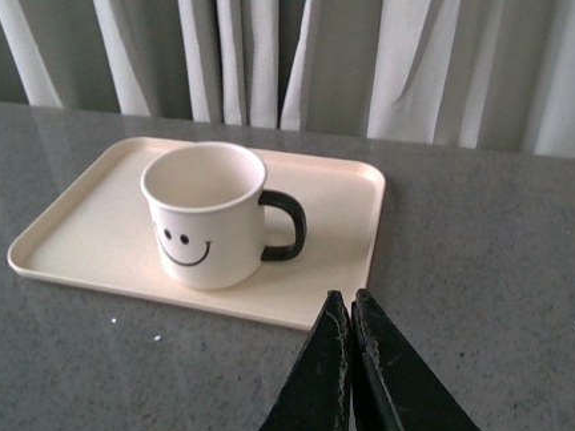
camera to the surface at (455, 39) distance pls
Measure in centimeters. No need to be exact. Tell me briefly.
Looks like 51 centimetres.
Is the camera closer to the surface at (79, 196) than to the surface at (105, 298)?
no
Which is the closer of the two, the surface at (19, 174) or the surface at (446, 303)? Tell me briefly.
The surface at (446, 303), it seems.
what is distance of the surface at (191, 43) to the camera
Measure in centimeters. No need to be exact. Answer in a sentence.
The surface at (191, 43) sits about 60 centimetres away.
